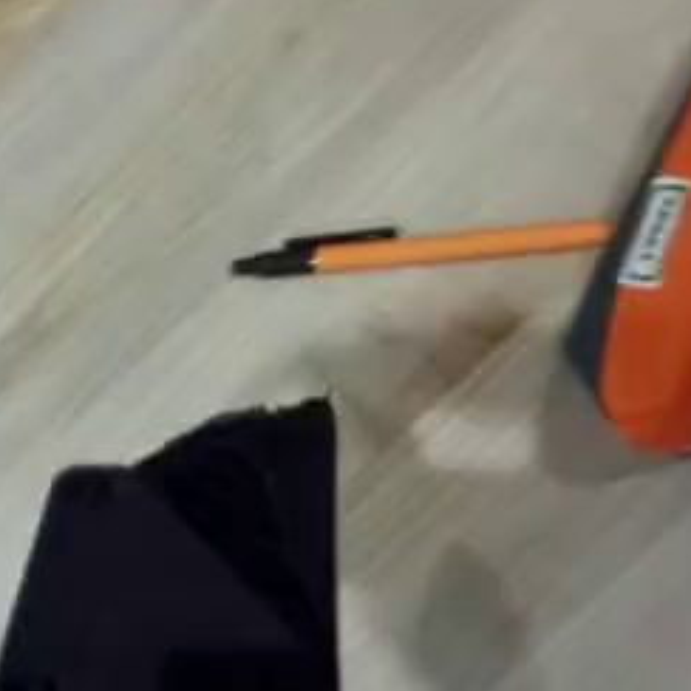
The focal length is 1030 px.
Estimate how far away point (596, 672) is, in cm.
37.1
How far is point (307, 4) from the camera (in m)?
0.409
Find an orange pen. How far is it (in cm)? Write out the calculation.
Pixel: (431, 250)
Opposite edges: (232, 262), (610, 228)
Size in pixels = √((610 − 232)² + (262 − 228)²) = 380 px
Real size ≈ 14.3 cm
Distance = focal length × real size ÷ size in pixels = 1030 × 14.3 ÷ 380 = 38.8 cm
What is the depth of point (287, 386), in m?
0.397
